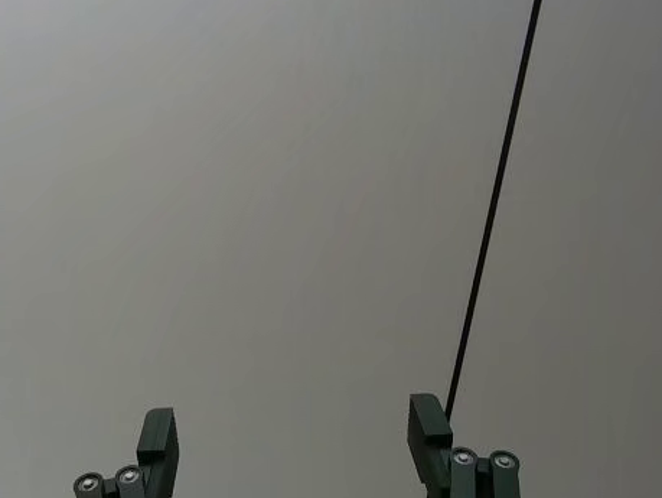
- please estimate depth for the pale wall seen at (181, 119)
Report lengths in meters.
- Around 0.379 m.
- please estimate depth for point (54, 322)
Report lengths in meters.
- Around 0.422 m.
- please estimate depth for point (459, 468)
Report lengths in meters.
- Around 0.136 m.
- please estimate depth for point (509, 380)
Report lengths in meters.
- Around 0.353 m.
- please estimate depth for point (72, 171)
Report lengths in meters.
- Around 0.402 m.
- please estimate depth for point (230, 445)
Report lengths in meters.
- Around 0.402 m.
